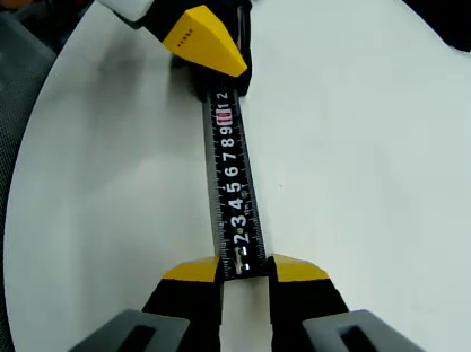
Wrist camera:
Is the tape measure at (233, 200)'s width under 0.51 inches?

Nope.

